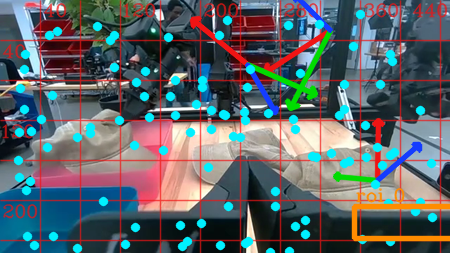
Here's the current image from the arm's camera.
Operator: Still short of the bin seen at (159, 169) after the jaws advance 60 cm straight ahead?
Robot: No
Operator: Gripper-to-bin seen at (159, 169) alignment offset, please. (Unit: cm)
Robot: 12.7 to the left, then 14.4 down
